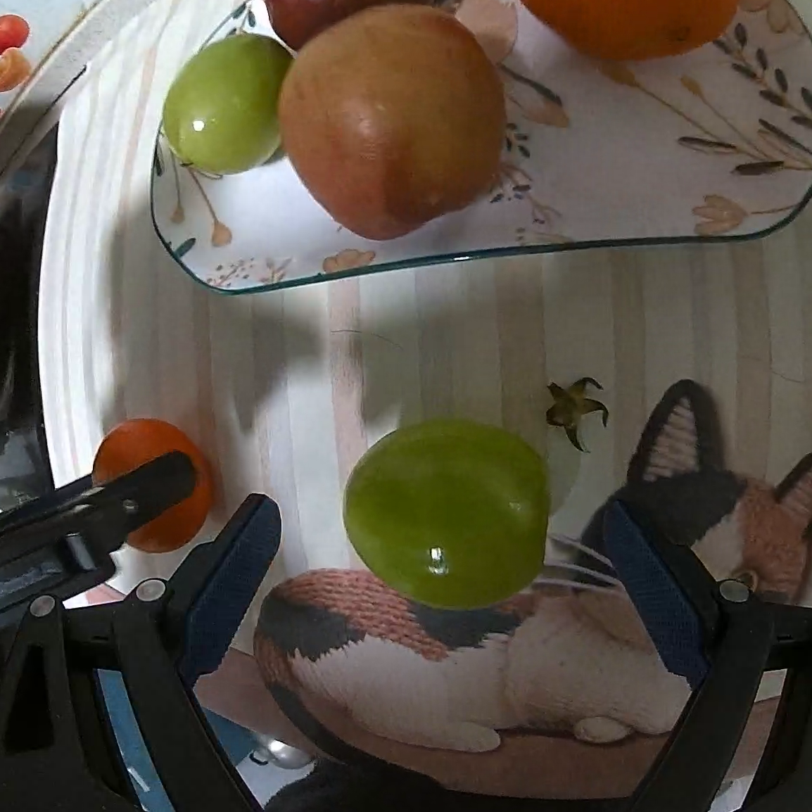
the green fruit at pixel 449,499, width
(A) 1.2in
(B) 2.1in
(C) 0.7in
(B)
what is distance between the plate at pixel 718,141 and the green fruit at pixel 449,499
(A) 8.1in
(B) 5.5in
(B)
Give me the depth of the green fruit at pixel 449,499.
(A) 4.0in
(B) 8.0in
(A)
